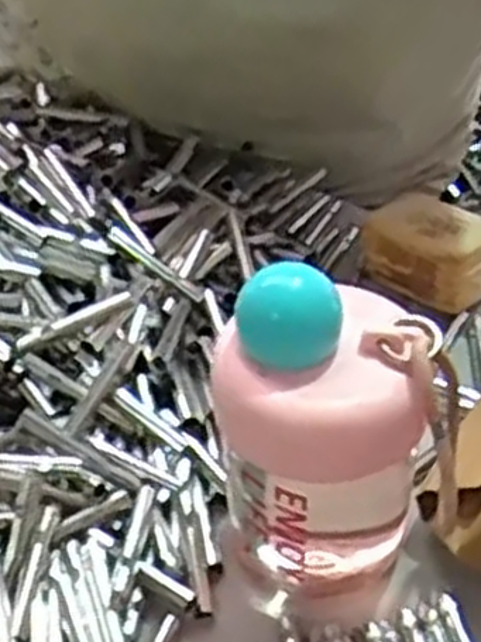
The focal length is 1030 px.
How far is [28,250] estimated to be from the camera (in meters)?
0.589

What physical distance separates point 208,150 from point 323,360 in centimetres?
37.7

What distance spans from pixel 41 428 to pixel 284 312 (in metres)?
0.158

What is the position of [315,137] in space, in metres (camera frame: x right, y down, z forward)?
(0.052, -0.124, 0.723)

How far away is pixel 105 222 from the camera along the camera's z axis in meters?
0.634

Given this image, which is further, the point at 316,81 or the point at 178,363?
the point at 316,81

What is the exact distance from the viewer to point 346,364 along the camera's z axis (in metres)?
0.419

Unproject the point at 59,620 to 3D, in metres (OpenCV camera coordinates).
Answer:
(-0.080, 0.133, 0.457)

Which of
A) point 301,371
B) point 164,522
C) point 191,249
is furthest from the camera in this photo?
point 191,249

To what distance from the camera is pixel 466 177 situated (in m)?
1.012

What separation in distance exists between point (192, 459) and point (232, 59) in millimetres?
258

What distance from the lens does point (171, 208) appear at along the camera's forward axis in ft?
2.226

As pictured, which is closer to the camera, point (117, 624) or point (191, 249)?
point (117, 624)

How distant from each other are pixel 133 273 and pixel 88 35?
0.193 m

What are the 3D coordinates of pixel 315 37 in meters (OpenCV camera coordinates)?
(0.043, -0.159, 0.604)

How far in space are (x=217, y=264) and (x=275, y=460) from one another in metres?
0.262

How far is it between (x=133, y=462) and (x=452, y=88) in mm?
396

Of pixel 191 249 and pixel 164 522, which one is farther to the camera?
pixel 191 249

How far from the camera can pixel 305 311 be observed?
0.419m

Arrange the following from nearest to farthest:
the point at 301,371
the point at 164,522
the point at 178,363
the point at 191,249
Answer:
the point at 301,371 < the point at 164,522 < the point at 178,363 < the point at 191,249

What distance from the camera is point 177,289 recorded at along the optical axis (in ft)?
2.021

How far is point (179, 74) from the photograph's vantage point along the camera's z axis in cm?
69.5

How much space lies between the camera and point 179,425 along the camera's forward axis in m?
0.542
